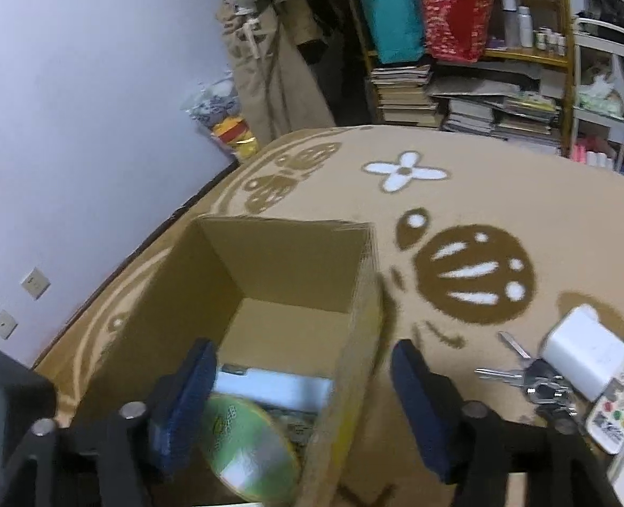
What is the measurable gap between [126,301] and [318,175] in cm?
32.0

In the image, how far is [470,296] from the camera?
257mm

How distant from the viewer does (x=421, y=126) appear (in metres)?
1.042

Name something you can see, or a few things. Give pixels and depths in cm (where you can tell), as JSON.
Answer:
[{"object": "white adapter", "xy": [581, 351]}, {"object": "beige patterned rug", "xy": [518, 204], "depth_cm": 31.0}, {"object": "cluttered shelf", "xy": [464, 39], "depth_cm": 68.9}, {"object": "green board", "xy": [250, 449]}]

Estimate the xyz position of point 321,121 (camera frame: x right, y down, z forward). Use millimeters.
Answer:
(37, -468, 1108)

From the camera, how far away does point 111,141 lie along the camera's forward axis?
0.940m

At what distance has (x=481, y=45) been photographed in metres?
0.695

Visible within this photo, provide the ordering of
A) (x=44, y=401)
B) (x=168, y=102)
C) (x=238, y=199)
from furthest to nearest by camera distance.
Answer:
1. (x=168, y=102)
2. (x=238, y=199)
3. (x=44, y=401)

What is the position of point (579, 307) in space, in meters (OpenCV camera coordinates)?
(0.231, 0.045, 0.211)

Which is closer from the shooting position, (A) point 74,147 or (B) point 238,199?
(B) point 238,199

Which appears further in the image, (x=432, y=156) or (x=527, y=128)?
(x=527, y=128)

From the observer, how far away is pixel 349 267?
228 mm

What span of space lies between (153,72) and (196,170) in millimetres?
441

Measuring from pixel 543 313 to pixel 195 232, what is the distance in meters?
0.293

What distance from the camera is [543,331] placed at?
0.213 meters

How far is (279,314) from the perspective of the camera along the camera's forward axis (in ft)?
0.975

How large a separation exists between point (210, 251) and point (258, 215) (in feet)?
0.558

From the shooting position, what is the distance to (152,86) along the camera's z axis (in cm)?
98.1
